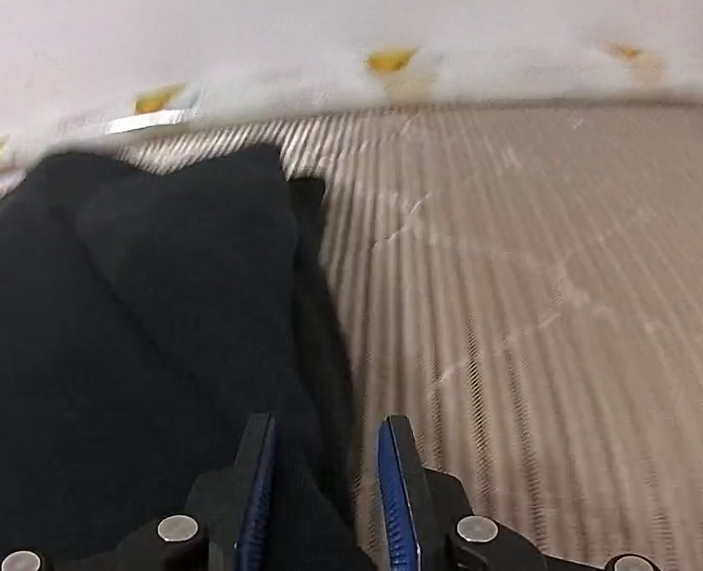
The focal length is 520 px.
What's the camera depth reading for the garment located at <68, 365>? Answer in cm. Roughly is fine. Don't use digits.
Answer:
seventeen centimetres
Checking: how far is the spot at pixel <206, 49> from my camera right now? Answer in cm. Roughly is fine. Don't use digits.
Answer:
fifty centimetres
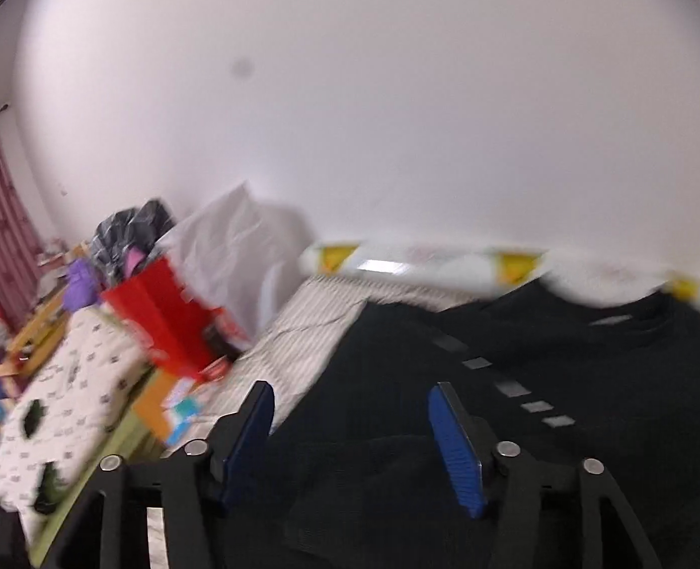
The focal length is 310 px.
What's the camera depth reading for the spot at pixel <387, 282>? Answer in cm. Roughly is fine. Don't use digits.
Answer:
thirty-nine centimetres
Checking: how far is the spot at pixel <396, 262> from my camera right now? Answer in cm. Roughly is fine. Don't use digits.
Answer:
thirty-seven centimetres
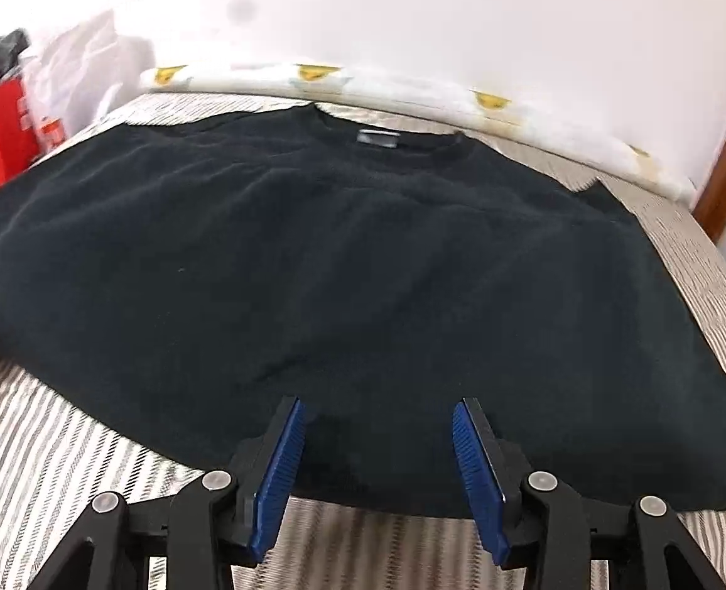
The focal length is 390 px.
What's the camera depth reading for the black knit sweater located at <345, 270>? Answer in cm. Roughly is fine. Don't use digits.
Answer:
twenty centimetres
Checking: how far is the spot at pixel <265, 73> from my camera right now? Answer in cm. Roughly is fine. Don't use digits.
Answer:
forty-seven centimetres
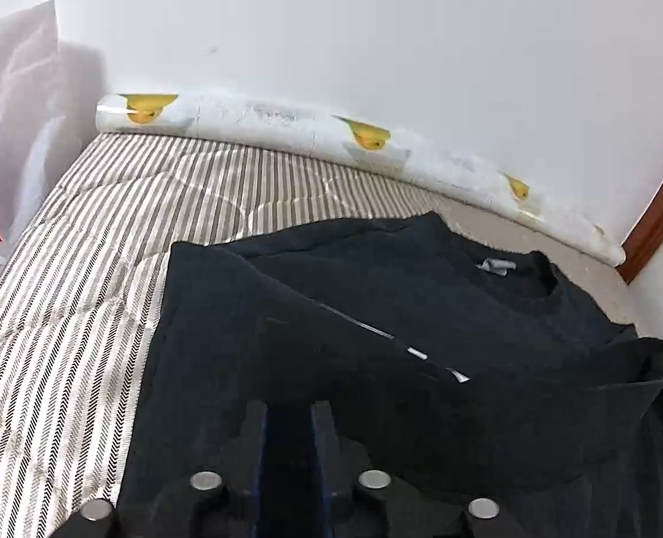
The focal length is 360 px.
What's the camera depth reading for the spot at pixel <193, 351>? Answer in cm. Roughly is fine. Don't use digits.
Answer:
fifteen centimetres
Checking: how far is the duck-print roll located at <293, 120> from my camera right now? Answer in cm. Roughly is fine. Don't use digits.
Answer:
thirty-six centimetres
